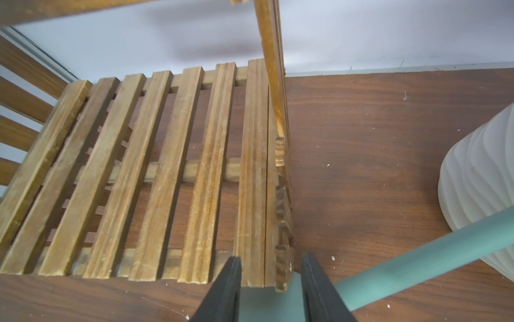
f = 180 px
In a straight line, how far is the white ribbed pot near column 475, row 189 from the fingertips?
That's about 246 mm.
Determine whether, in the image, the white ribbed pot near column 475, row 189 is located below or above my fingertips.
The white ribbed pot near column 475, row 189 appears above the fingertips in the image.
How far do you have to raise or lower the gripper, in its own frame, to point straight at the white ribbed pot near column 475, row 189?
Move 22 mm down.
